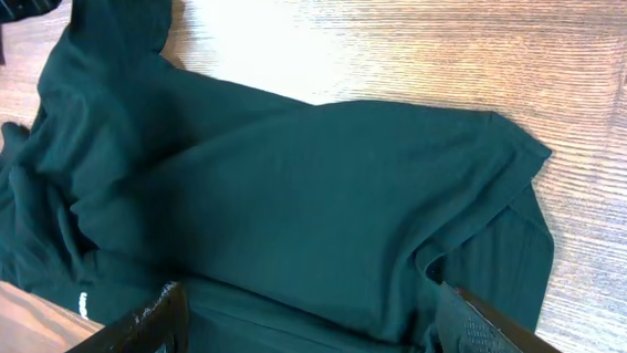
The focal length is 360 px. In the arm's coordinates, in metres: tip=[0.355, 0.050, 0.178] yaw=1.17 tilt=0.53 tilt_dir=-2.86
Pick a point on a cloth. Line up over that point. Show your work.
Cloth: pixel (302, 193)
Spot straight below the gripper: (408, 210)
Error right in the picture ≈ -0.088 m
Error up in the picture ≈ 0.010 m
Picture right, in the arm's axes = (cos(yaw), sin(yaw)) = (cos(1.17), sin(1.17)) = (0.390, 0.921)
Picture up, in the arm's axes = (-sin(yaw), cos(yaw)) = (-0.921, 0.390)
Move = error right · picture right + error up · picture up = -0.088 · (0.390, 0.921) + 0.010 · (-0.921, 0.390) = (-0.044, -0.077) m
New position = tip + move = (0.355, 0.050) + (-0.044, -0.077) = (0.311, -0.027) m
Length of the move = √((-0.044)² + (-0.077)²) = 0.089 m
Lined up already (within 0.02 m)? 0.089 ≥ 0.02, so no
